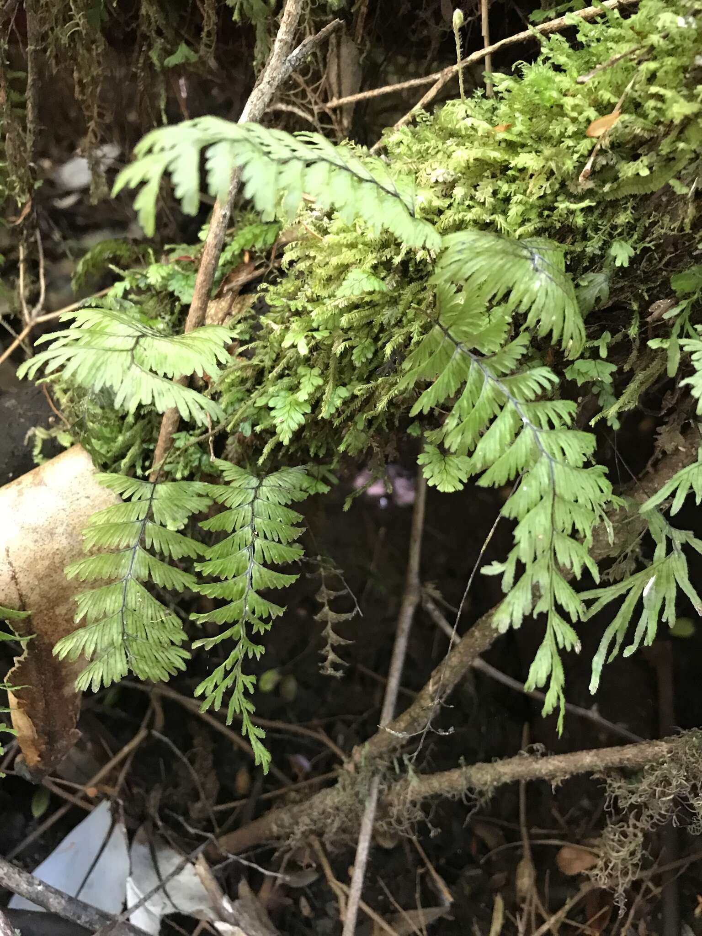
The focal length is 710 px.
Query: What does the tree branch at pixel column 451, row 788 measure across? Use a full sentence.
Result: The breadth of the tree branch at pixel column 451, row 788 is about 8 mm.
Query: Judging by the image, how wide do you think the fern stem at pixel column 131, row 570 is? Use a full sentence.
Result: In reality, the fern stem at pixel column 131, row 570 is 1 mm wide.
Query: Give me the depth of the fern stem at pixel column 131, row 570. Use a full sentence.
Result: The fern stem at pixel column 131, row 570 lies at roughly 173 mm from the camera.
